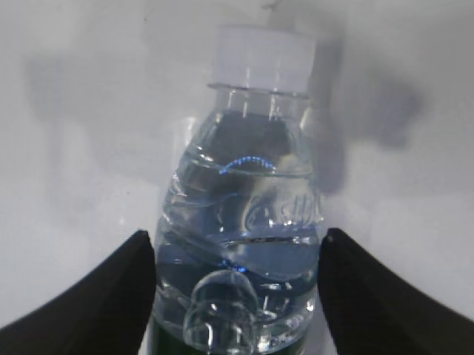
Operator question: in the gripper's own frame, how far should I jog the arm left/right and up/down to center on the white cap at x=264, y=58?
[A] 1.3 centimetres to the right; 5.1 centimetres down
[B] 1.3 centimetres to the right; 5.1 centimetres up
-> [B] 1.3 centimetres to the right; 5.1 centimetres up
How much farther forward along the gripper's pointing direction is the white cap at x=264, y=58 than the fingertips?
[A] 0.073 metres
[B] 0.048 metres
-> [B] 0.048 metres
